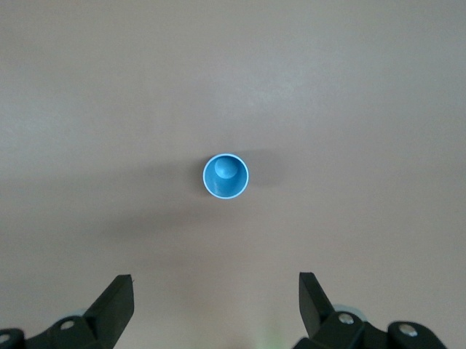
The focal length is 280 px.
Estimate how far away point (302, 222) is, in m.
0.60
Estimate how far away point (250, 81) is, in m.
0.54
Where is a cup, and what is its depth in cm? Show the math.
Position in the image: (226, 176)
Endpoints: (203, 176), (248, 176)
Size in the image = 248 - 203 = 45 px
Real size ≈ 8.6 cm
Distance = focal length · real size / size in the image = 280 · 8.6 / 45 = 53.5 cm
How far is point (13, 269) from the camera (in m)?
0.62
